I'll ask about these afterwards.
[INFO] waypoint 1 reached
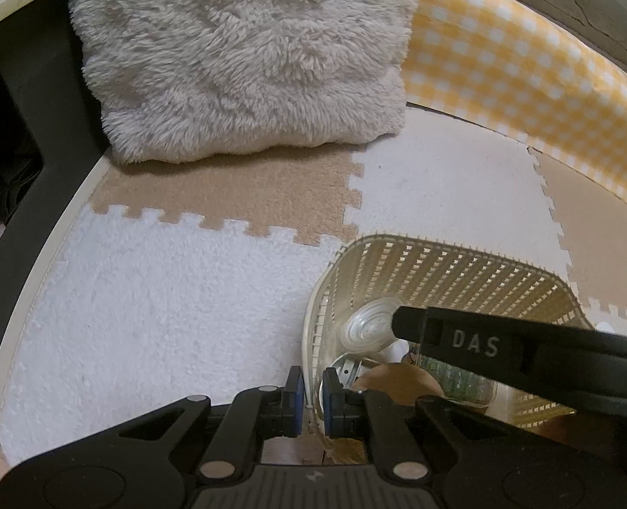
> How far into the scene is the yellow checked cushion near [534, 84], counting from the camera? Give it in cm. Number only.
34.2
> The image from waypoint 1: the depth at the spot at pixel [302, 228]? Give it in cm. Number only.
30.6
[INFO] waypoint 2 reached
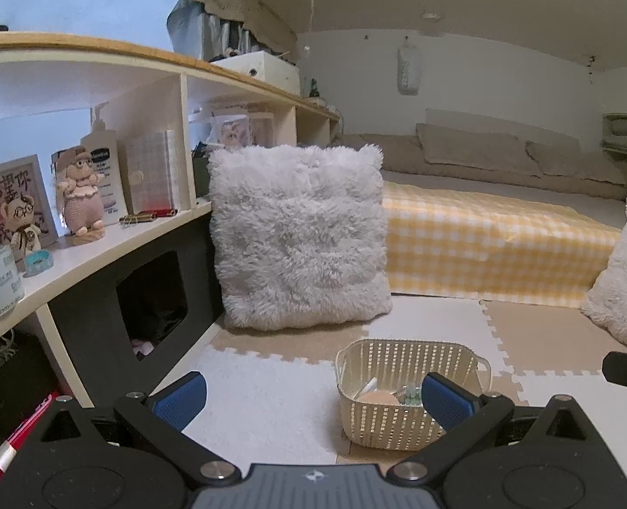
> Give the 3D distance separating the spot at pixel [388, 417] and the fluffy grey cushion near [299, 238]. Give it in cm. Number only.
36.1
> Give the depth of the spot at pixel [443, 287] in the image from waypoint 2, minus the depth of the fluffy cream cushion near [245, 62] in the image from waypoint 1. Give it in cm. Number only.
50.7
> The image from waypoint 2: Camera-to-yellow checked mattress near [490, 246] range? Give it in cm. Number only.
67.4
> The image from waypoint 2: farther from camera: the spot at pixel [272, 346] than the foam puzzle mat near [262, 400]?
yes
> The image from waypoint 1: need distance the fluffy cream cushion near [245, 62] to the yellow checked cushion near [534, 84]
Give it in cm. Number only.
39.0
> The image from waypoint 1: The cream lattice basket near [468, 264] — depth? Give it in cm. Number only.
20.1
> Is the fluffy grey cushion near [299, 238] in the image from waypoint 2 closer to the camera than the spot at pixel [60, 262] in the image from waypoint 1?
no
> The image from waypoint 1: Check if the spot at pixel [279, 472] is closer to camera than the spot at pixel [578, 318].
yes
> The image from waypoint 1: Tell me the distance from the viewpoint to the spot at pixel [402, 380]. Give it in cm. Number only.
17.8
